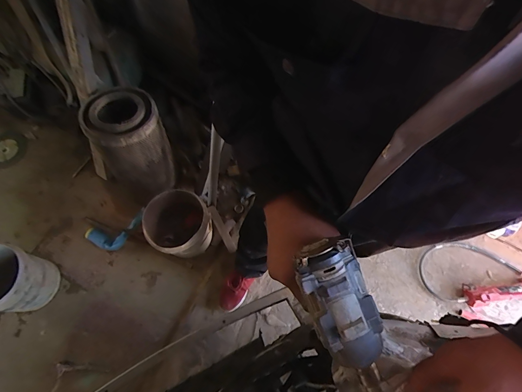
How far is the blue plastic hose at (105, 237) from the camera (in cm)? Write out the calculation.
Endpoints: (84, 236), (142, 215)
Real size ≈ 30.4 cm
Size in the image = √((142 - 84)² + (236 - 215)²) = 62 px
Focal length ≈ 290 px
Distance from the camera = focal length · real size / size in the image = 290 · 30.4 / 62 = 142.2 cm
